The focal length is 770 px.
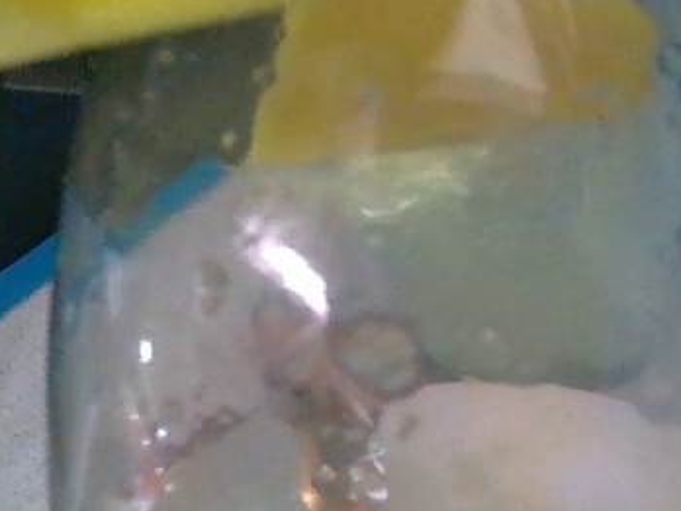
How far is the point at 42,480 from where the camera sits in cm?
54.3

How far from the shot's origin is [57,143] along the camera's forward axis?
0.745 m

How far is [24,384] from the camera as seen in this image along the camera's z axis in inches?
24.35

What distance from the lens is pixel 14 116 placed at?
0.713 m

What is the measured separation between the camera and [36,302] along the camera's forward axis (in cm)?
68.7

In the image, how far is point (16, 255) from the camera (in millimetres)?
763
